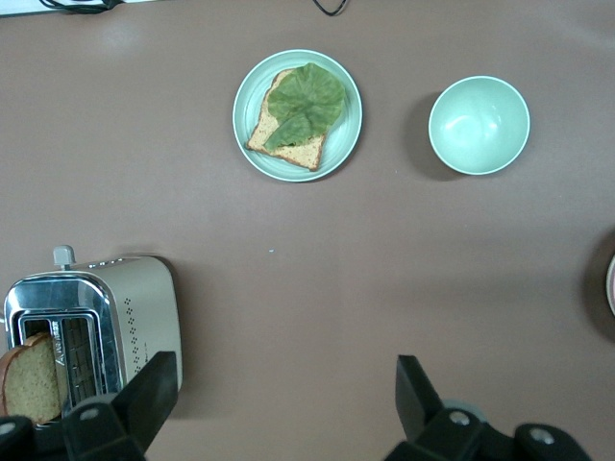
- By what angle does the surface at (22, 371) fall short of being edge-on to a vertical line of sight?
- 17 deg
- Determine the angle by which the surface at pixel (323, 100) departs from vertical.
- 86 deg
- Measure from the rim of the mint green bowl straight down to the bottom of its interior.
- 0.03 m
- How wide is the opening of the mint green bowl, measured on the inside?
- 0.12 m
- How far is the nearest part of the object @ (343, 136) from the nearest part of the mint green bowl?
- 0.10 m
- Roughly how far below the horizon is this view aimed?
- 82 deg
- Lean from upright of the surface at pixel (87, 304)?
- 88 deg
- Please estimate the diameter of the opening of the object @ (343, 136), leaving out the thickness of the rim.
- 0.19 m
